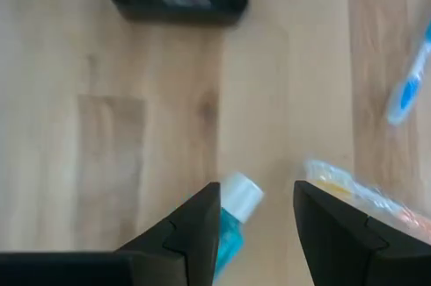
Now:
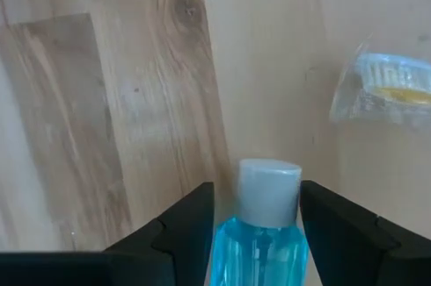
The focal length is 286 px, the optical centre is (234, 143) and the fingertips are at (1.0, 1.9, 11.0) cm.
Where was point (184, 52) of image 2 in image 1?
[200, 136]
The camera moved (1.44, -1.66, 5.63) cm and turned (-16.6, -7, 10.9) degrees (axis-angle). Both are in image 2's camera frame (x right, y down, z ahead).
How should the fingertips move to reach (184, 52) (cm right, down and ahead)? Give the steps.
In image 1: (200, 136)
Lens distortion: small
With the camera's turn undone = (200, 136) rotated by (16.6, 7, -10.9) degrees = (225, 54)
Shift in x = 225 − 184 = 41 px
Pixels from centre = 225 − 234 = -9 px
Depth = (focal length × move right − pixels from centre × move ahead) / shift = (286 × 1.44 − (-9) × 5.63) / 41 = (411.84 − (-50.67)) / 41 = 462.51 / 41 = 11.3 cm
Right of the camera = (x − centre x) × depth / focal length = (184 − 234) × 11.3 / 286 = -2.0 cm
Down from the camera = (y − centre y) × depth / focal length = (52 − 143) × 11.3 / 286 = -3.6 cm
Offset = (right, down, depth) − fingertips = (-2.0, -3.6, 11.3) − (1.0, 1.9, 11.0) = (-3.0, -5.5, 0.3) cm
Is that point where the fingertips would close? no
